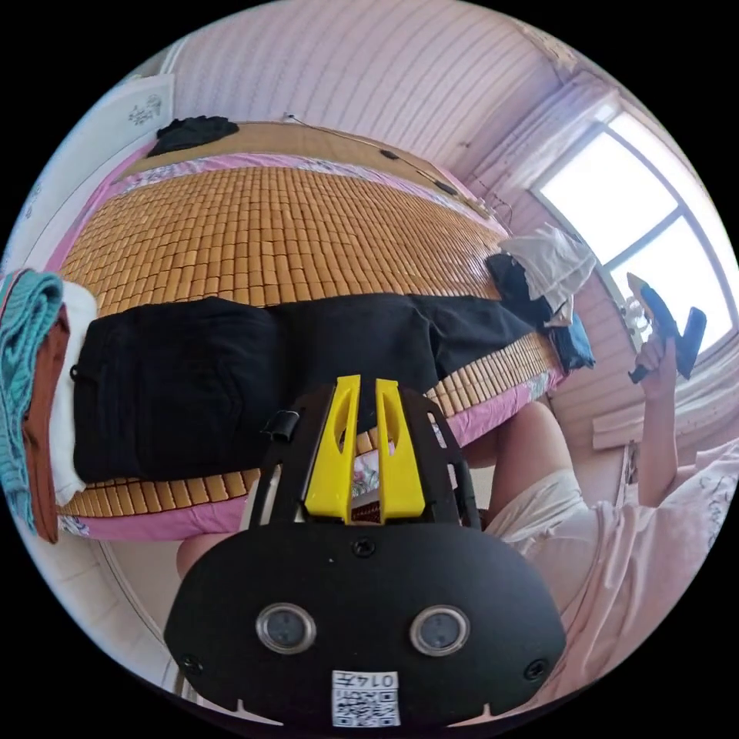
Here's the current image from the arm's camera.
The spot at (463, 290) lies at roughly 678 millimetres from the camera.
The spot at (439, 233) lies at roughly 789 millimetres from the camera.
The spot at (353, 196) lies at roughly 646 millimetres from the camera.
